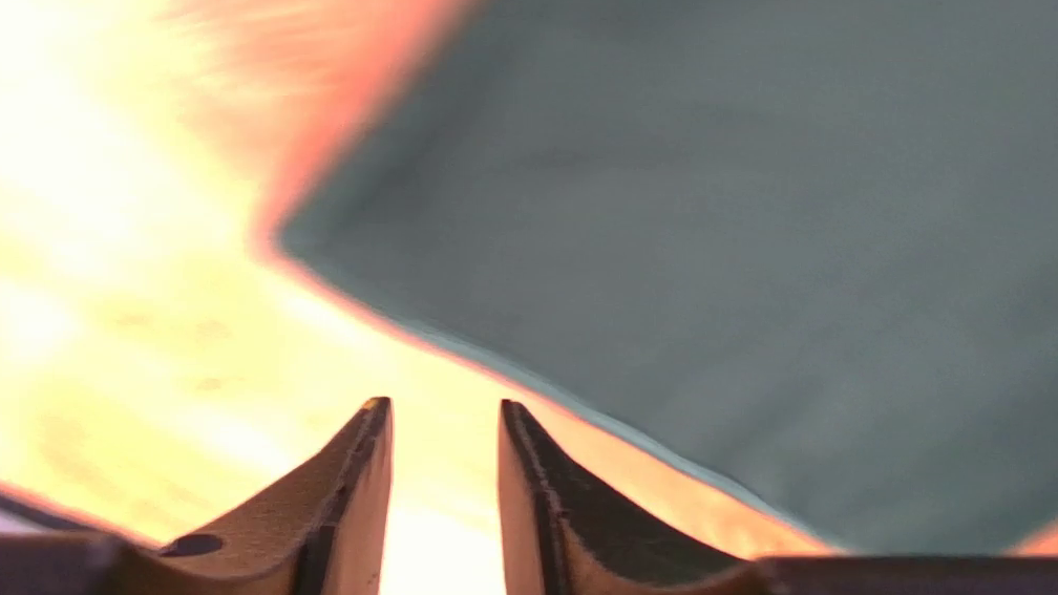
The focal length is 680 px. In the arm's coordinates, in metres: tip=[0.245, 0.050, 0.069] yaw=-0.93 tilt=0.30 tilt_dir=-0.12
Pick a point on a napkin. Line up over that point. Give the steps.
Napkin: pixel (777, 212)
Going straight down, the gripper lands at: (404, 271)
Offset right in the image ≈ 0.114 m
Offset up in the image ≈ 0.009 m
Image right, in the arm's axes = (cos(yaw), sin(yaw)) = (cos(-0.93), sin(-0.93)) = (0.598, -0.802)
Image up, in the arm's axes = (-sin(yaw), cos(yaw)) = (0.802, 0.598)
Move = offset right × image right + offset up × image up = 0.114 × (0.598, -0.802) + 0.009 × (0.802, 0.598) = (0.075, -0.086) m
New position = tip + move = (0.245, 0.050) + (0.075, -0.086) = (0.320, -0.036) m
Length of the move = √(0.075² + (-0.086)²) = 0.114 m
Lined up before the move (within 0.02 m)? 0.114 ≥ 0.02, so no
